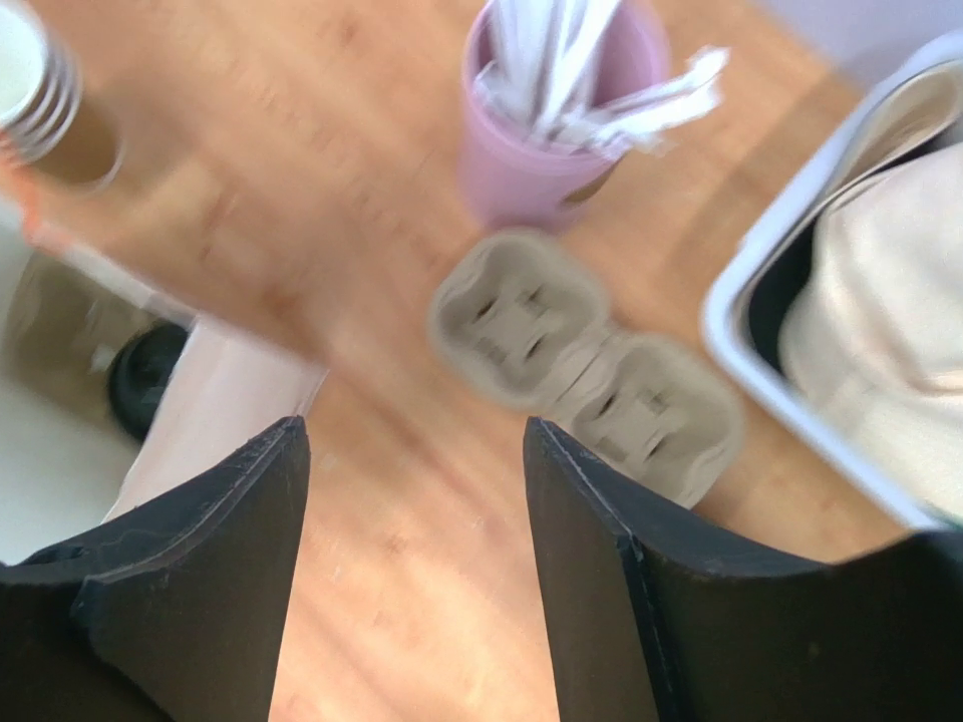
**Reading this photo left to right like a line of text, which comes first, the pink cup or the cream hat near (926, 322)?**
The pink cup.

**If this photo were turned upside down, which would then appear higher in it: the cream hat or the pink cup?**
The cream hat.

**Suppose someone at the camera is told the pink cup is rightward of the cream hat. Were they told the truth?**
No.

